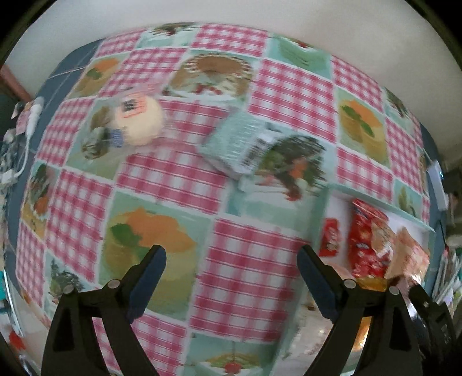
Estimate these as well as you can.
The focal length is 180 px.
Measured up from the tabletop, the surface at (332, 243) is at 17 mm.
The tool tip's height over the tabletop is 37 mm.
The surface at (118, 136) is 38 mm above the tabletop.
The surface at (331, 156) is 0 mm above the tabletop.
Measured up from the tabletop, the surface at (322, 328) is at 24 mm.
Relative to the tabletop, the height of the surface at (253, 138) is 26 mm.
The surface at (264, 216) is 0 mm above the tabletop.
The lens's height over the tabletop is 171 mm.
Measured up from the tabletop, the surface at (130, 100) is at 45 mm.
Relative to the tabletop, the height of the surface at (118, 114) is 44 mm.
